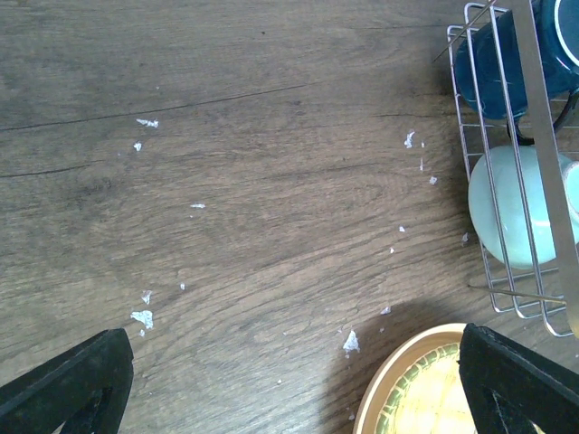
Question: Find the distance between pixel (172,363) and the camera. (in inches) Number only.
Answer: 9.7

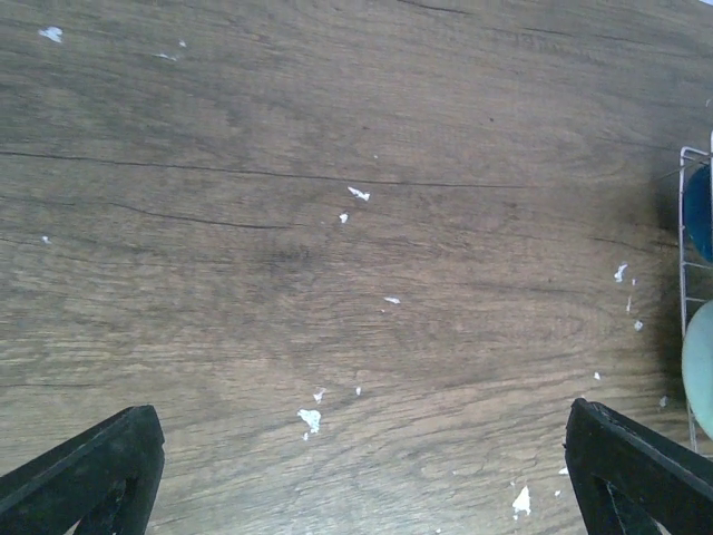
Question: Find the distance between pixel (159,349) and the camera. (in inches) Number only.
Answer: 8.9

